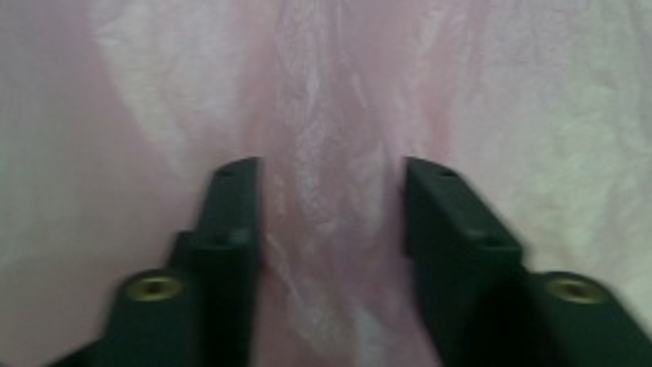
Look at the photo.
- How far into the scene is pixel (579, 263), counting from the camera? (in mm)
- About 123 mm.
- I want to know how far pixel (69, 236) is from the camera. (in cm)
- 11.0 cm, roughly.
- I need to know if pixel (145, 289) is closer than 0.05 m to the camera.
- no
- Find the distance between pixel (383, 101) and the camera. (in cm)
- Looks like 12.9 cm.
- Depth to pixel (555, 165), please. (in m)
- About 0.131 m.
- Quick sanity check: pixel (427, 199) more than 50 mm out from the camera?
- yes
